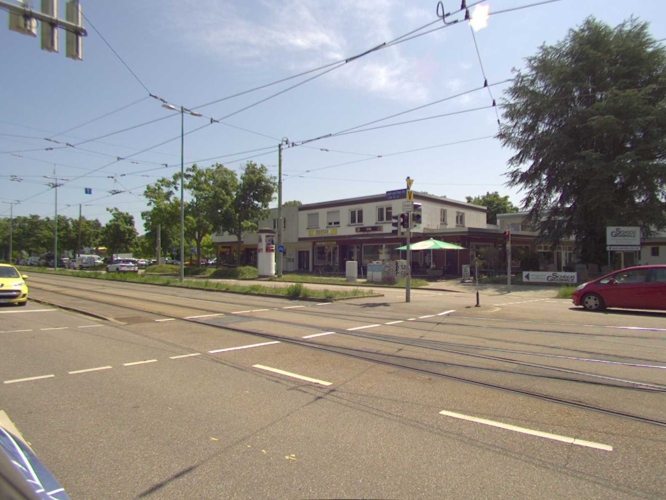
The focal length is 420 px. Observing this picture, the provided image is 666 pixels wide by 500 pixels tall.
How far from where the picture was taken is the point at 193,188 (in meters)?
43.1

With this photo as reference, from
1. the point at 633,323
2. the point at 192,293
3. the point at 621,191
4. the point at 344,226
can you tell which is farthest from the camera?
the point at 344,226

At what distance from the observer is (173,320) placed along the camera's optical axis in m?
11.0

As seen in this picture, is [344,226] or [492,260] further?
[344,226]

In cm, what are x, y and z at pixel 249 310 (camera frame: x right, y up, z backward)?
(-263, -185, -1321)

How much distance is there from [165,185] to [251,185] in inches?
429

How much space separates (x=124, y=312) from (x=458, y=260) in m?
26.5

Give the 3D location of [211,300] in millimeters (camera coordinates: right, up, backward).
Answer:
(-4754, -1942, -16583)

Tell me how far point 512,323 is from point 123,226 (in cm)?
6370

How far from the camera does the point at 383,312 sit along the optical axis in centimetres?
1267

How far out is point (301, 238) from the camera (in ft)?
140

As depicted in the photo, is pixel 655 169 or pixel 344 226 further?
pixel 344 226

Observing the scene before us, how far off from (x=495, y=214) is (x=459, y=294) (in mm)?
38124

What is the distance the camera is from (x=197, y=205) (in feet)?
153

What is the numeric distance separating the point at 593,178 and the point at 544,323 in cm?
2094

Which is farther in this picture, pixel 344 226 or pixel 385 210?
pixel 344 226

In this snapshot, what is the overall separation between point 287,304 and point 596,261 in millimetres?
25149

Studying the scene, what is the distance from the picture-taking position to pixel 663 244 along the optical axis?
131 ft

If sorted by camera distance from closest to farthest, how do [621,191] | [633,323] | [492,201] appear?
[633,323], [621,191], [492,201]

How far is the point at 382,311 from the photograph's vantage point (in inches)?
512

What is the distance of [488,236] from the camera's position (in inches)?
1322

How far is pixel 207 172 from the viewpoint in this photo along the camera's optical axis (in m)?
39.3

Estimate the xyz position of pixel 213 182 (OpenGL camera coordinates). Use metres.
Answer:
(-12.73, 7.05, -45.01)
